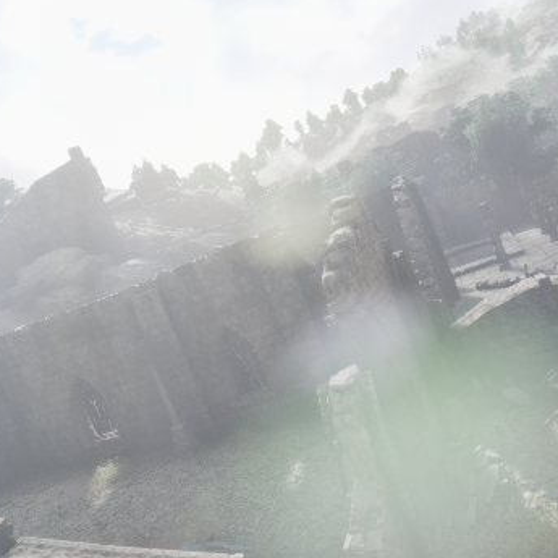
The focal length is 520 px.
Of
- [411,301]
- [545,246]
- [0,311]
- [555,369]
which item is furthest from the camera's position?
[0,311]

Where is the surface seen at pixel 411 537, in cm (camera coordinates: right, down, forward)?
(223, 429, 844)

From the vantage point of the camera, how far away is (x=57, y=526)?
18.3 metres

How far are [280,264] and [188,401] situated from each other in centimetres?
707

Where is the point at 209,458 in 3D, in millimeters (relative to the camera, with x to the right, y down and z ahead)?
(-2460, 6594, 19360)

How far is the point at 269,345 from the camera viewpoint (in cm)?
1987

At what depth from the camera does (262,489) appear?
15.7 m

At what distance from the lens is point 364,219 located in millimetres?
13384

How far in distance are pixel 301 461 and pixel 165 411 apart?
7576 millimetres

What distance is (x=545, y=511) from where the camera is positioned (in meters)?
10.8

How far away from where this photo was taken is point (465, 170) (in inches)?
1845

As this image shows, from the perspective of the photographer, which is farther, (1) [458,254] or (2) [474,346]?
(1) [458,254]

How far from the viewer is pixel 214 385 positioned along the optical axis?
21.1 metres

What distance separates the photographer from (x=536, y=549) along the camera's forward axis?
10022 millimetres

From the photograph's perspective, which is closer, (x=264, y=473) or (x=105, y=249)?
(x=264, y=473)

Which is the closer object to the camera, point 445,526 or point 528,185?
point 445,526

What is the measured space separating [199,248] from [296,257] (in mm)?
39921

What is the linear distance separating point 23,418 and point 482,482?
20.6 m

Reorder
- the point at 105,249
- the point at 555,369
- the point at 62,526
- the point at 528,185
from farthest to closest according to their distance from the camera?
the point at 105,249, the point at 528,185, the point at 62,526, the point at 555,369

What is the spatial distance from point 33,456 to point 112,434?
4.48 m

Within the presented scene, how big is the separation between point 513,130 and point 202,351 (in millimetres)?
35366

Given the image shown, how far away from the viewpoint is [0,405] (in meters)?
24.5

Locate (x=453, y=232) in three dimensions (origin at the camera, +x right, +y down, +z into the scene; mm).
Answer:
(15646, -4166, 44688)
